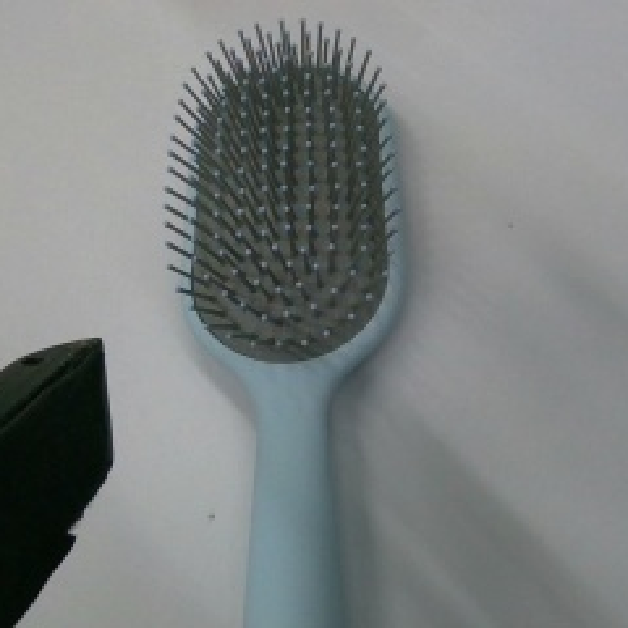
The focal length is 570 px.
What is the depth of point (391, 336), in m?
0.186
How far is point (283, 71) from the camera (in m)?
0.195
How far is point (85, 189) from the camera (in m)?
0.216
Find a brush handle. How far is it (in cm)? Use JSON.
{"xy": [294, 595], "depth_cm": 15.8}
